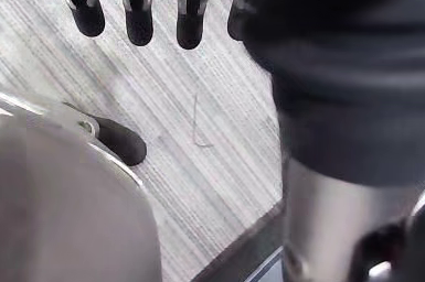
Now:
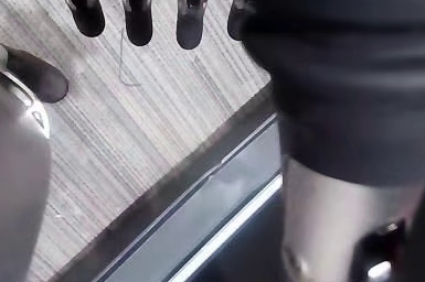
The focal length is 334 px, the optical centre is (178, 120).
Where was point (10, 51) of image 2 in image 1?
[98, 120]
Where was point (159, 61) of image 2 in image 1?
[231, 122]
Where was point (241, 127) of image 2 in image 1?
hidden
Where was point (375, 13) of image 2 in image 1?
on the gripper
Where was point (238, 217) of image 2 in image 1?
out of view
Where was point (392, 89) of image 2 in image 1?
on the gripper
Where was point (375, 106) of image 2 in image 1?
on the gripper
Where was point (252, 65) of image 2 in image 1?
hidden
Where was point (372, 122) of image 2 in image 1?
on the gripper
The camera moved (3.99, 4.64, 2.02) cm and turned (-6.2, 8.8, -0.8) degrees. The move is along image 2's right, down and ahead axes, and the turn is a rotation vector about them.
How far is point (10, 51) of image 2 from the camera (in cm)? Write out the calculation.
Match in image 1: (98, 120)
Lens distortion: small
Corrected for the turn = (98, 120) rotated by (6.2, -8.8, 0.8) degrees = (41, 81)
Disparity in x = 41 - 10 = 31 px
Pixels from centre = 41 - 178 = -137 px
Depth = (focal length × move right - pixels from centre × move ahead) / disparity = (334 × 3.99 - (-137) × 2.02) / 31 = (1332.66 - (-276.74)) / 31 = 1609.4 / 31 = 51.9 cm
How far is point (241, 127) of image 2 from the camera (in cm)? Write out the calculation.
Match in image 1: hidden, so can't triangulate
Estimated depth ≈ 65.1 cm
